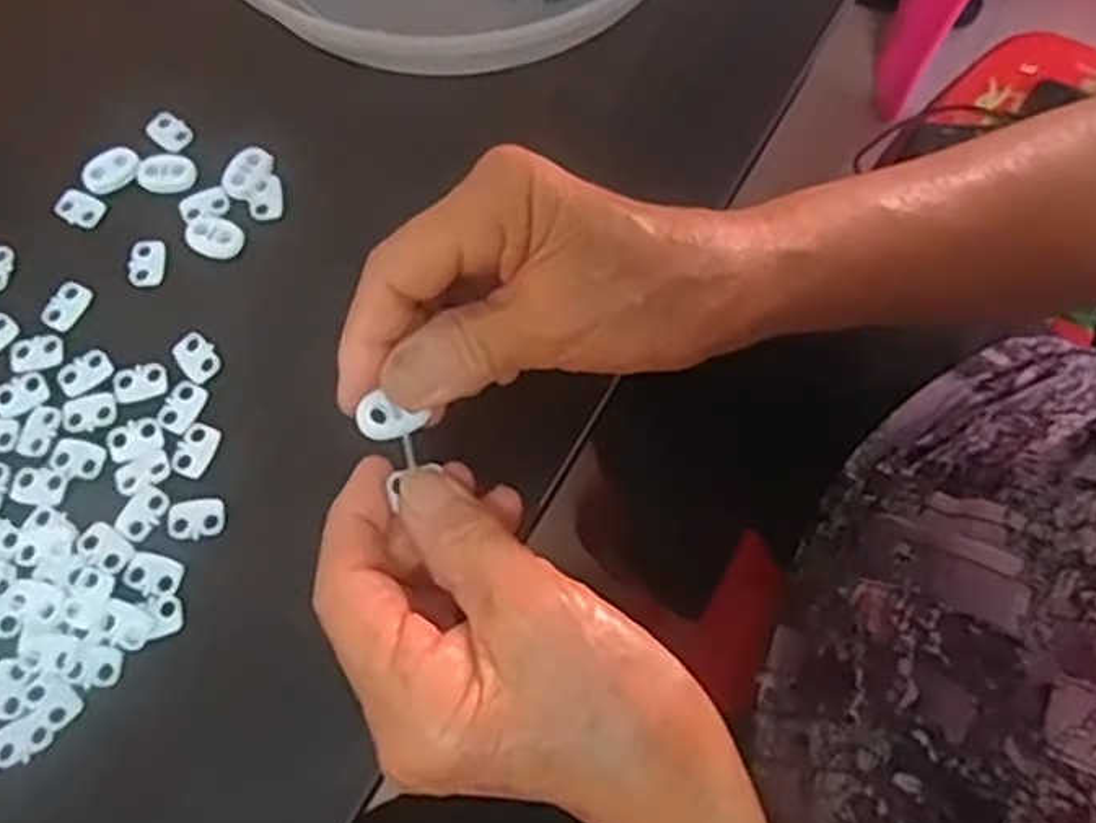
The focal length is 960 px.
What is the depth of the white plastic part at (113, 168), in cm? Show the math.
Opposite edges: (81, 183), (139, 157)
Actual size ~ 2.5 cm
Size in the image = sqrt((139 - 81)**2 + (183 - 157)**2) = 64 px
Distance = focal length * actual size / size in the image = 960 * 2.5 / 64 = 37.5 cm
